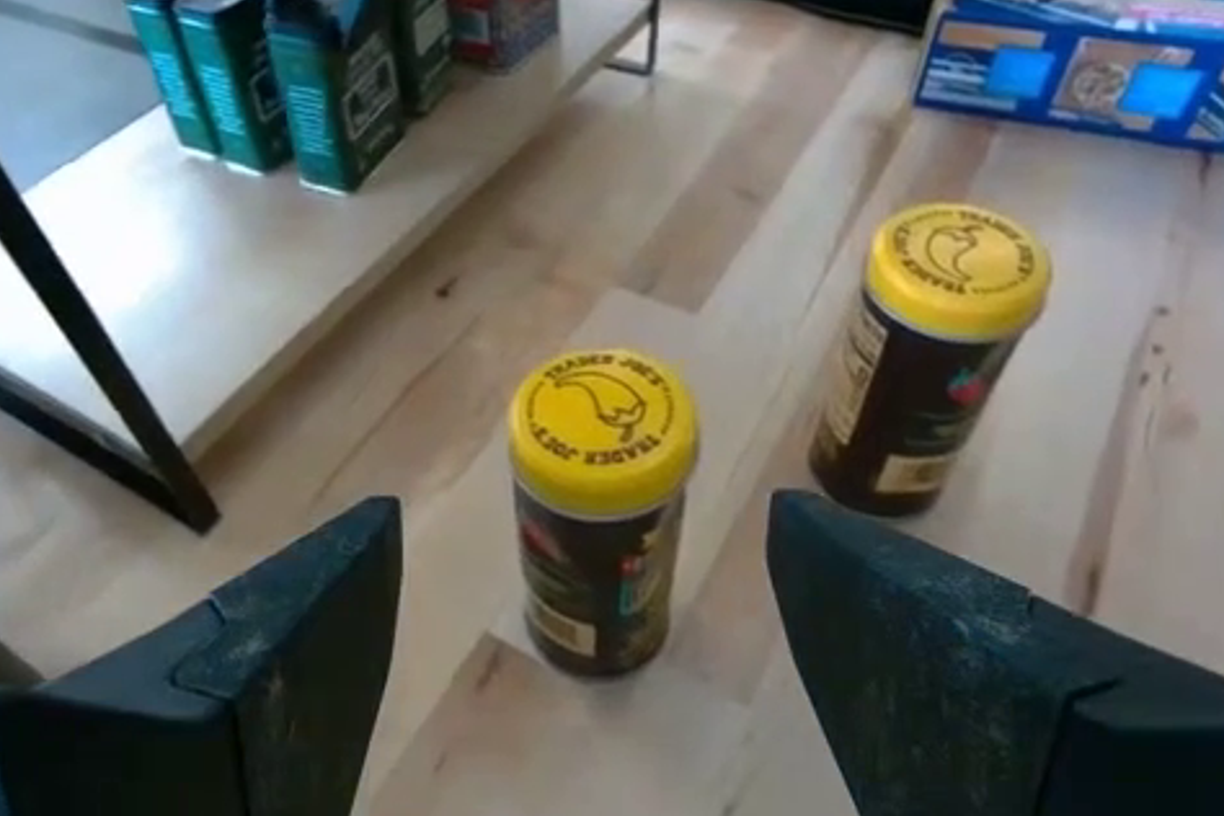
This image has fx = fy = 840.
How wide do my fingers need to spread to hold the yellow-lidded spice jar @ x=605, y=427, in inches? 1.6in
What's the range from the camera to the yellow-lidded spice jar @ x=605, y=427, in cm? 20.5cm
